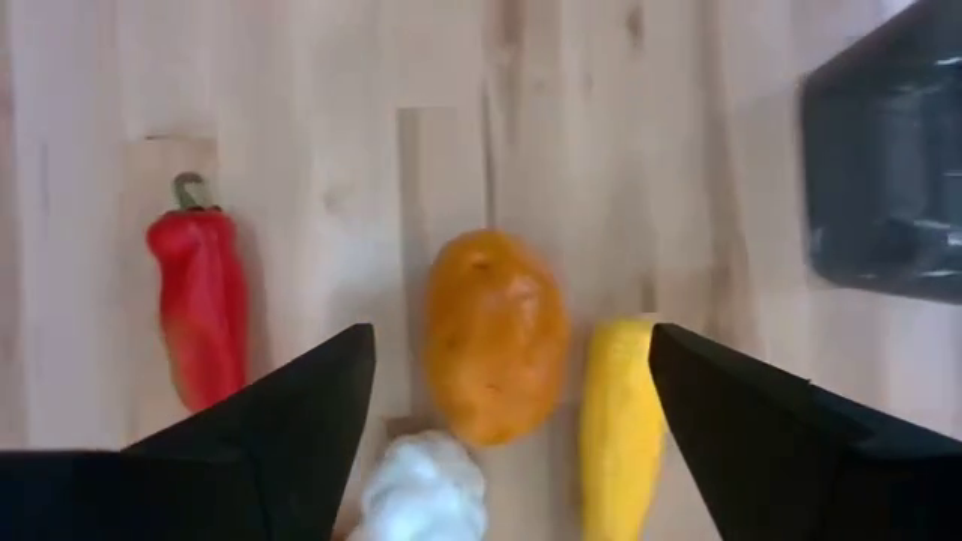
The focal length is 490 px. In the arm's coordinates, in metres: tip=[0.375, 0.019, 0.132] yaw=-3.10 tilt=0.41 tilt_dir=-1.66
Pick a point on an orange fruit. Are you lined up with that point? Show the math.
Orange fruit: at (496, 353)
Spot straight below the gripper: (493, 324)
Error right in the picture ≈ 0.001 m
Error up in the picture ≈ -0.011 m
Picture right, in the arm's axes = (cos(yaw), sin(yaw)) = (cos(-3.10), sin(-3.10)) = (-0.999, -0.042)
Picture up, in the arm's axes = (-sin(yaw), cos(yaw)) = (0.042, -0.999)
Move = error right × picture right + error up × picture up = 0.001 × (-0.999, -0.042) + (-0.011) × (0.042, -0.999) = (-0.001, 0.011) m
New position = tip + move = (0.375, 0.019) + (-0.001, 0.011) = (0.374, 0.030) m
Distance to move = √((-0.001)² + 0.011²) = 0.011 m
Lined up (within 0.02 m)? 0.011 < 0.02, so yes
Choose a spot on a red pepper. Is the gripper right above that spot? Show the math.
Red pepper: at (200, 302)
Spot straight below the gripper: (493, 324)
Error right in the picture ≈ -0.122 m
Error up in the picture ≈ 0.008 m
Picture right, in the arm's axes = (cos(yaw), sin(yaw)) = (cos(-3.10), sin(-3.10)) = (-0.999, -0.042)
Picture up, in the arm's axes = (-sin(yaw), cos(yaw)) = (0.042, -0.999)
Move = error right × picture right + error up × picture up = -0.122 × (-0.999, -0.042) + 0.008 × (0.042, -0.999) = (0.122, -0.003) m
New position = tip + move = (0.375, 0.019) + (0.122, -0.003) = (0.497, 0.016) m
Distance to move = √(0.122² + (-0.003)²) = 0.122 m
Lined up (within 0.02 m)? 0.122 ≥ 0.02, so no
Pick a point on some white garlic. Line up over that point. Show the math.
White garlic: at (423, 481)
Spot straight below the gripper: (493, 324)
Error right in the picture ≈ -0.029 m
Error up in the picture ≈ -0.066 m
Picture right, in the arm's axes = (cos(yaw), sin(yaw)) = (cos(-3.10), sin(-3.10)) = (-0.999, -0.042)
Picture up, in the arm's axes = (-sin(yaw), cos(yaw)) = (0.042, -0.999)
Move = error right × picture right + error up × picture up = -0.029 × (-0.999, -0.042) + (-0.066) × (0.042, -0.999) = (0.026, 0.067) m
New position = tip + move = (0.375, 0.019) + (0.026, 0.067) = (0.401, 0.086) m
Distance to move = √(0.026² + 0.067²) = 0.072 m
Lined up before moving (within 0.02 m)? 0.072 ≥ 0.02, so no
